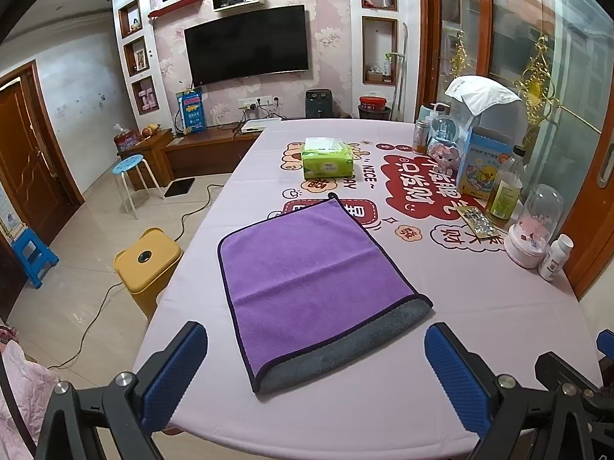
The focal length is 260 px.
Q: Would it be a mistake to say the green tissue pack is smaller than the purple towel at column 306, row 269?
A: no
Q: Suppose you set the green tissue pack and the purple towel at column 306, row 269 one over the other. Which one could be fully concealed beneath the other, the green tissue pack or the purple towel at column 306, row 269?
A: the green tissue pack
